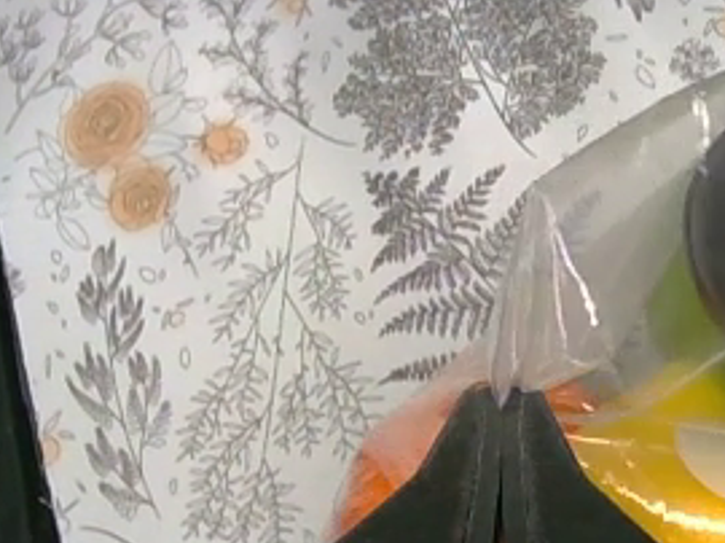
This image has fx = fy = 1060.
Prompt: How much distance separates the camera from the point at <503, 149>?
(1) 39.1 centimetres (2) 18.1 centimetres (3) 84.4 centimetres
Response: 1

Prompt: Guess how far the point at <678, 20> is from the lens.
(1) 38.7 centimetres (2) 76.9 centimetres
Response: 1

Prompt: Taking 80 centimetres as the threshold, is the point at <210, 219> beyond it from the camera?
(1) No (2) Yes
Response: 1

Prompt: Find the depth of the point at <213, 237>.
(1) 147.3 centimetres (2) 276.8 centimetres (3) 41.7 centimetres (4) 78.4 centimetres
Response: 3

